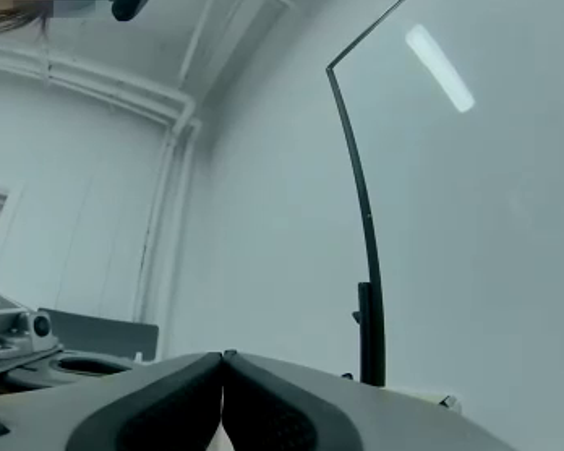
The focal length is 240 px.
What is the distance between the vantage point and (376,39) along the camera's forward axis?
46.0 centimetres

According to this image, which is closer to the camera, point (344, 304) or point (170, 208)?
point (344, 304)

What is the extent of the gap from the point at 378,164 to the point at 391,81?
0.167 metres

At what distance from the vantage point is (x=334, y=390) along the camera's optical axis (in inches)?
2.86

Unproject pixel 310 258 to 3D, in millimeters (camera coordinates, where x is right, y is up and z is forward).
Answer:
(108, -124, 924)

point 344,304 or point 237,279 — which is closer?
point 344,304

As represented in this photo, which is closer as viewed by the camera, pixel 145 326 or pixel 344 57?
pixel 344 57

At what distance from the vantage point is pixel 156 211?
162.5cm

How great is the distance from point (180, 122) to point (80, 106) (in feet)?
2.959

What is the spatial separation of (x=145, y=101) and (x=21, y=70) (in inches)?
42.94

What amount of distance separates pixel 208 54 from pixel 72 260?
6.740 ft

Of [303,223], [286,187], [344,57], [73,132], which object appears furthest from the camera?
[73,132]

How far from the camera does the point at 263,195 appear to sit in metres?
1.289

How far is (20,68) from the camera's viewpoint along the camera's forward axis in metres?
1.008

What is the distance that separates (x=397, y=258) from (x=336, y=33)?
1227 mm

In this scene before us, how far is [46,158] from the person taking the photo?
47.73 inches

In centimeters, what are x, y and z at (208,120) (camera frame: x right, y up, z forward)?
(-71.8, 107.9, 229.7)

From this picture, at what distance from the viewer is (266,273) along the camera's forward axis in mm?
1102

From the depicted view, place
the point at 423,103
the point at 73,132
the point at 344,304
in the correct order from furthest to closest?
the point at 73,132, the point at 344,304, the point at 423,103

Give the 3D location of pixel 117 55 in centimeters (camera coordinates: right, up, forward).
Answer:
(-150.9, 169.5, 174.2)

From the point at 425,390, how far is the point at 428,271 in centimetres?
15.8

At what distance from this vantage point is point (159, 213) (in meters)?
1.654

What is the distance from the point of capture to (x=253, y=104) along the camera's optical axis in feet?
5.501
